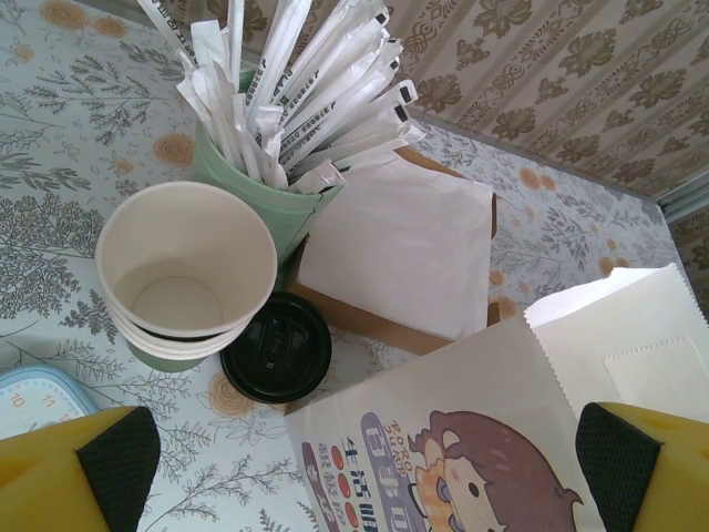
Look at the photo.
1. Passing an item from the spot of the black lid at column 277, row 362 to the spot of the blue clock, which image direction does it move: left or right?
left
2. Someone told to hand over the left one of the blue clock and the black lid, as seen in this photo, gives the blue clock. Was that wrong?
no
